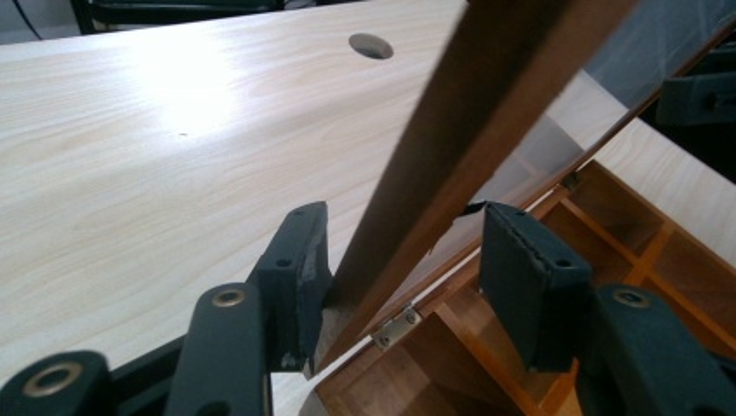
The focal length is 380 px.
does point x=276, y=84 sit further than 20 centimetres away from the lens
True or false?
true

does point x=389, y=68 sit further than 50 centimetres away from the lens
True or false?
false

does point x=601, y=359 sit further than 3 centimetres away from the lens
True or false?
true

does point x=549, y=366 sit further than 4 centimetres away from the lens
True or false?
true

does point x=32, y=97 sit further than 60 centimetres away from the lens
True or false?
false

does point x=417, y=300 sit further than 9 centimetres away from the lens
True or false?
true

What's the distance to point x=493, y=383 from the camera position?
Maybe 16.3 centimetres.

In three-dimensional space, how far apart are point x=276, y=84 and point x=417, y=300?
Around 23.5 centimetres.

